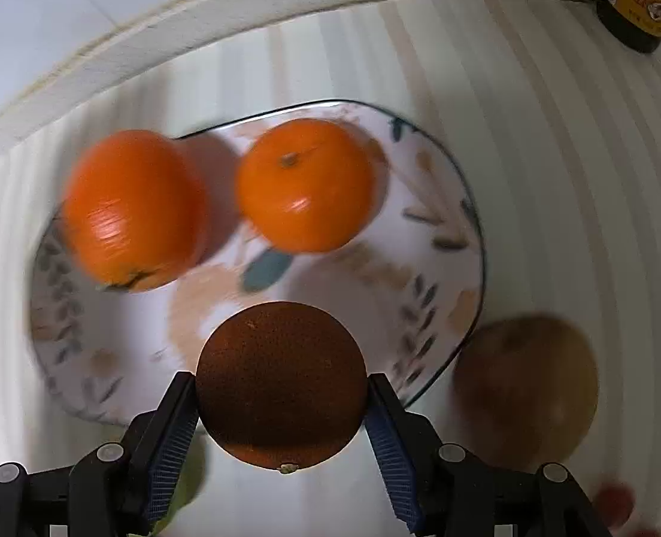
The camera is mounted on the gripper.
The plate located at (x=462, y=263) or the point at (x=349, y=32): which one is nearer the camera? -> The plate located at (x=462, y=263).
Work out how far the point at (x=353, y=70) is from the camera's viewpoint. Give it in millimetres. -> 207 mm.
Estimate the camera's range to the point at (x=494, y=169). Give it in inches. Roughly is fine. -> 7 in.
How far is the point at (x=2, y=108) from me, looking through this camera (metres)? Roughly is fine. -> 0.23 m.
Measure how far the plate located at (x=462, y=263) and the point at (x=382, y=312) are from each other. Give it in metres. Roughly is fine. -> 0.04 m.
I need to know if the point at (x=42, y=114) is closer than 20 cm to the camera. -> Nope.
